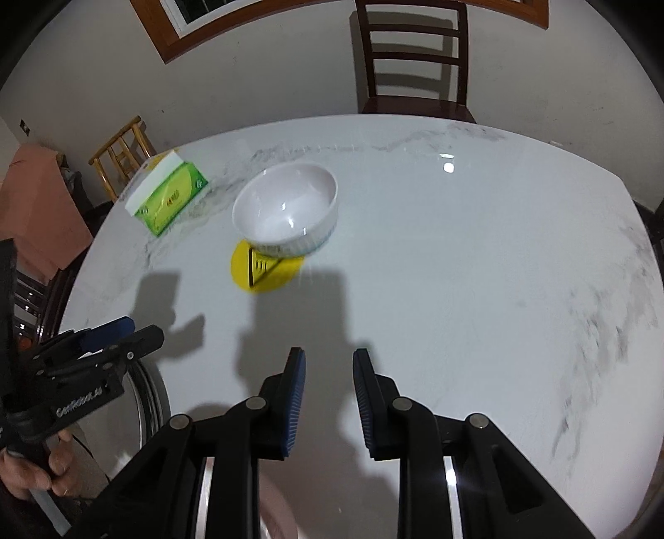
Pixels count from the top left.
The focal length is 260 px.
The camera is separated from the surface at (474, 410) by 17.8 cm.
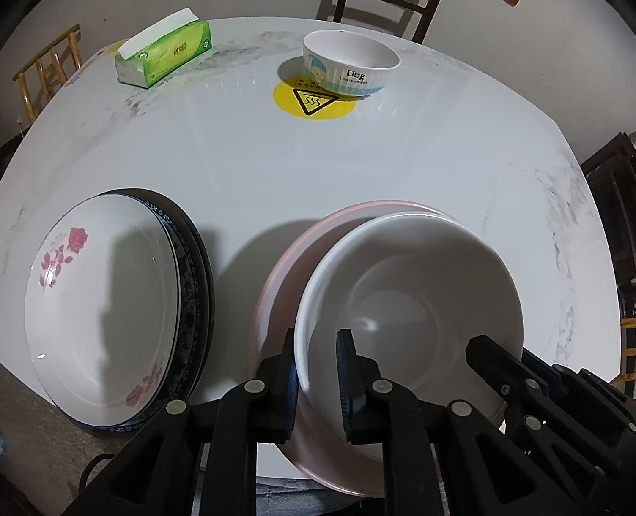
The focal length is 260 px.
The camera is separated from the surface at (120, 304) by 15.6 cm.
